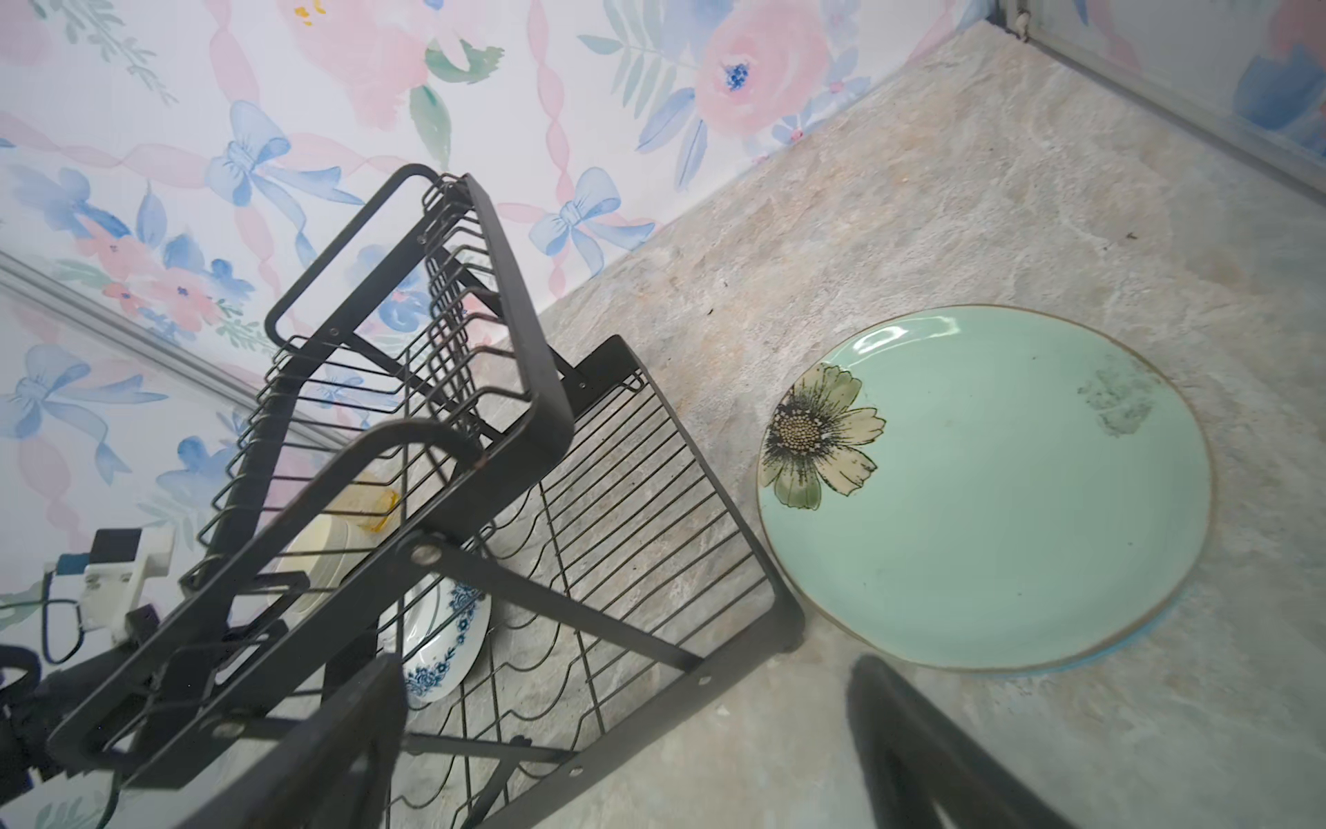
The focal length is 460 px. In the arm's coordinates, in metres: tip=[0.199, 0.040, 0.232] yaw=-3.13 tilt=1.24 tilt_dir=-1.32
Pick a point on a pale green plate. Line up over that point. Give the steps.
Pale green plate: at (1005, 503)
Going straight down, the gripper lands at: (872, 765)
Offset right in the image: about 0.104 m
Offset up in the image: about 0.101 m
Image right, in the arm's axes = (cos(yaw), sin(yaw)) = (cos(-3.13), sin(-3.13)) = (-1.000, -0.012)
Image up, in the arm's axes = (-sin(yaw), cos(yaw)) = (0.012, -1.000)
Move = offset right * image right + offset up * image up = 0.104 * (-1.000, -0.012) + 0.101 * (0.012, -1.000) = (-0.103, -0.102) m
Target = tip + move = (0.199, 0.040) + (-0.103, -0.102) = (0.096, -0.062) m
Distance to move = sqrt((-0.103)^2 + (-0.102)^2) = 0.145 m
Lined up already (within 0.02 m)? 0.145 >= 0.02, so no
